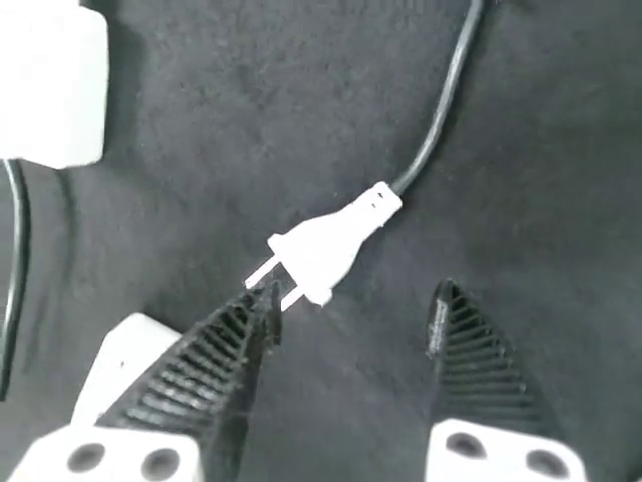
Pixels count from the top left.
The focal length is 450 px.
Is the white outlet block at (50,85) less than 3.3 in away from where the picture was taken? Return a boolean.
false
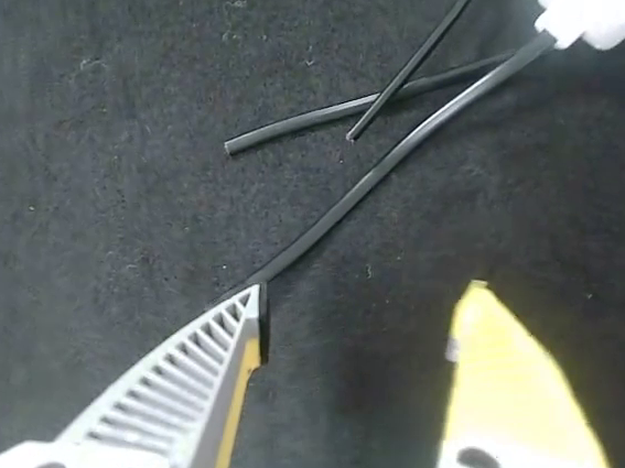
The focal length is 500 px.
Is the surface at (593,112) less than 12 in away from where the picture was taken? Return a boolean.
true
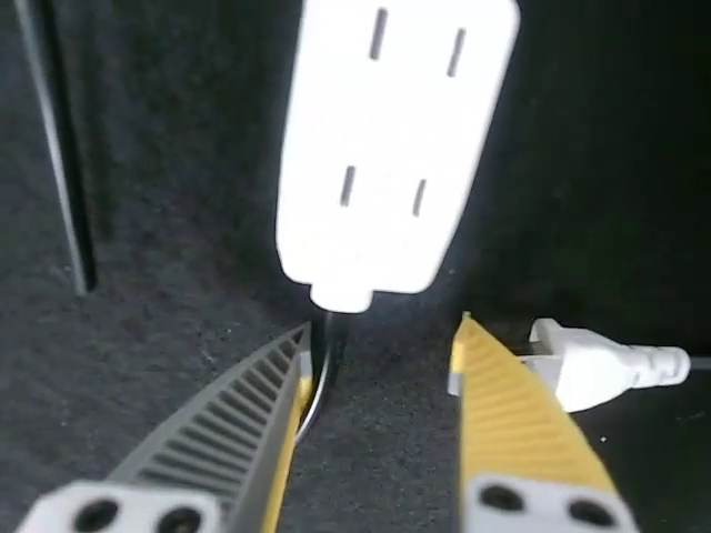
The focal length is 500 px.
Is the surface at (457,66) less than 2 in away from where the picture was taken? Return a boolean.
false
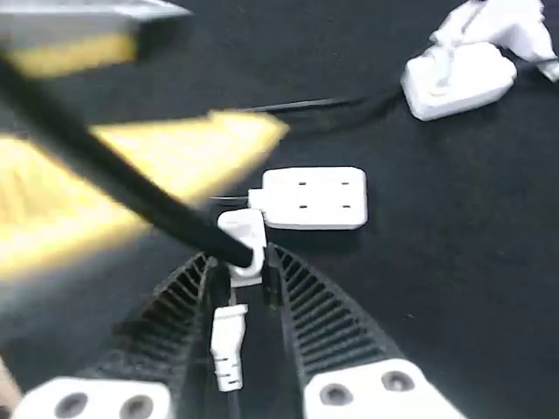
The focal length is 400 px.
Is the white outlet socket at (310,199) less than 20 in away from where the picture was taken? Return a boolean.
true
